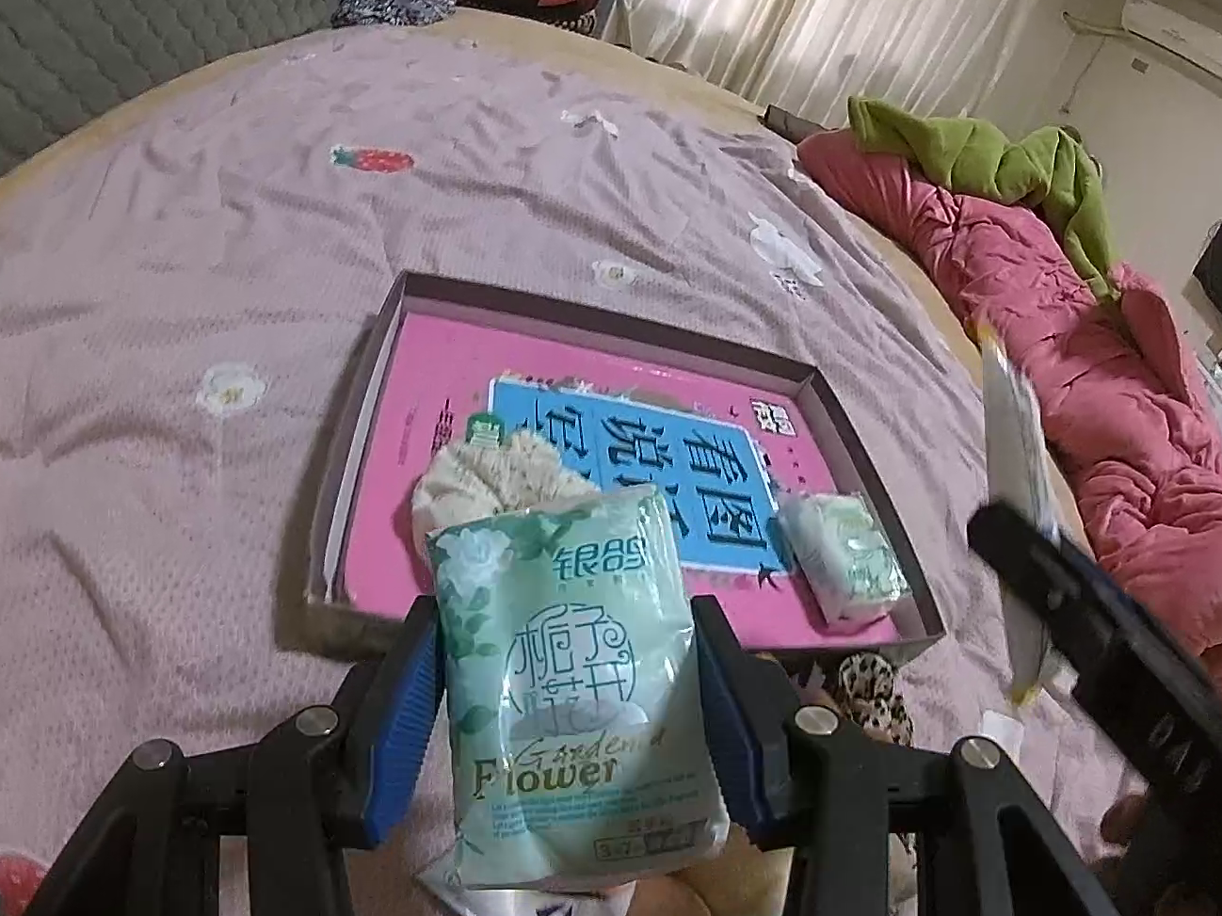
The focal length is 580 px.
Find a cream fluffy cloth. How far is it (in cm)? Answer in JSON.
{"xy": [482, 475], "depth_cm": 24.1}
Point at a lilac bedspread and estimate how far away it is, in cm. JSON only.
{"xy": [152, 367], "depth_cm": 23.9}
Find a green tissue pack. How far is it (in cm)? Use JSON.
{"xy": [576, 687], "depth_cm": 9.5}
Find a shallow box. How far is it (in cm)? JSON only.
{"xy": [821, 386], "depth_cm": 39.1}
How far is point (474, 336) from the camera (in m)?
0.345
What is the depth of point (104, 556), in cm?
16.6
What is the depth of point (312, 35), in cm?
74.8
